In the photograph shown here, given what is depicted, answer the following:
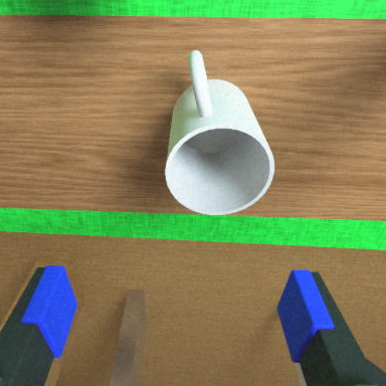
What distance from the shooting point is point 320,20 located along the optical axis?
9.69 inches

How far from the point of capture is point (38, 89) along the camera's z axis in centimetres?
27.4

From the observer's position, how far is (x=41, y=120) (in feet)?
0.96

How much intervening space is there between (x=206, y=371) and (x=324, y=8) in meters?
2.86

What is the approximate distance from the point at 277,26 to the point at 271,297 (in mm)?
1858

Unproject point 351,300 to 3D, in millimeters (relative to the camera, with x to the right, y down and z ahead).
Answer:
(992, 682, 1881)

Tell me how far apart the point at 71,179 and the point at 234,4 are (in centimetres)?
24.8

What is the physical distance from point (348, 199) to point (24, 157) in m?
0.39

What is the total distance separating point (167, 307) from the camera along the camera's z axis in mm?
1935

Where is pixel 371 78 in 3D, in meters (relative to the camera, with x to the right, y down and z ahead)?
(0.163, -0.105, 0.275)

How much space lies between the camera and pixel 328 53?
0.858 feet

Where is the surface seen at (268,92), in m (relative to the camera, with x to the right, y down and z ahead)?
(0.072, -0.097, 0.280)

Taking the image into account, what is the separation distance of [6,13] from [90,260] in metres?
1.58

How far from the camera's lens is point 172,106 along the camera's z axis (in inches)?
11.30

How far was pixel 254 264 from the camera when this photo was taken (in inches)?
65.87

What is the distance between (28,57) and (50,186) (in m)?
0.15

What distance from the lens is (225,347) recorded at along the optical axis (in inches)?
89.04

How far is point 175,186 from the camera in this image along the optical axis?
22.7 centimetres
